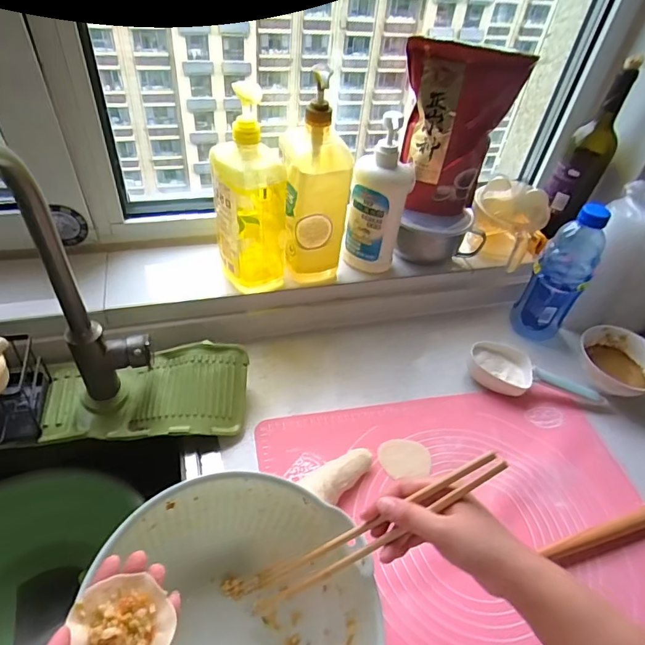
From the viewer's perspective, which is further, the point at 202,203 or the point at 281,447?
the point at 202,203

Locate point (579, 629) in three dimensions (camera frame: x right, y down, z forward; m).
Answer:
(0.179, 0.215, 0.327)

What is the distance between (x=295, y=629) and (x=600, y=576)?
0.364 metres

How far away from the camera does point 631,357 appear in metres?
0.771

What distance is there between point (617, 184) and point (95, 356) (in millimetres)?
840

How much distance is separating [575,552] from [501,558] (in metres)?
0.286

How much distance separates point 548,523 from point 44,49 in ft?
2.784

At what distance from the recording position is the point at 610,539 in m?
0.579

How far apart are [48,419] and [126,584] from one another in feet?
1.164

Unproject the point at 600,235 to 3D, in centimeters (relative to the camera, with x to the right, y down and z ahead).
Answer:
(42.4, -13.3, 71.2)

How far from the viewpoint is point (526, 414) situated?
2.315 feet

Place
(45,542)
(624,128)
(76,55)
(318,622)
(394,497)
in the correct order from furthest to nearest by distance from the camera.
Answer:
(624,128)
(45,542)
(76,55)
(318,622)
(394,497)

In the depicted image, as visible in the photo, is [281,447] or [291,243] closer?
[281,447]

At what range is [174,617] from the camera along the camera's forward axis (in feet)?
1.122

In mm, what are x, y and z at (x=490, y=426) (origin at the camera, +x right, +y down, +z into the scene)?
(247, 153, 688)

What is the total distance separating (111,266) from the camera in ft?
2.620

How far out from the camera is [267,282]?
2.412ft

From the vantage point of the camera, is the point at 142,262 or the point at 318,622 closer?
the point at 318,622

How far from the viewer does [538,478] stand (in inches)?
24.95

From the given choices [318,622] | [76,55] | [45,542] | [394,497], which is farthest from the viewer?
[45,542]

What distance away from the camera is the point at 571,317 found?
31.91 inches

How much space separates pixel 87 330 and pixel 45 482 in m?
0.295

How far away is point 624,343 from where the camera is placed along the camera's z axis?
2.508 feet
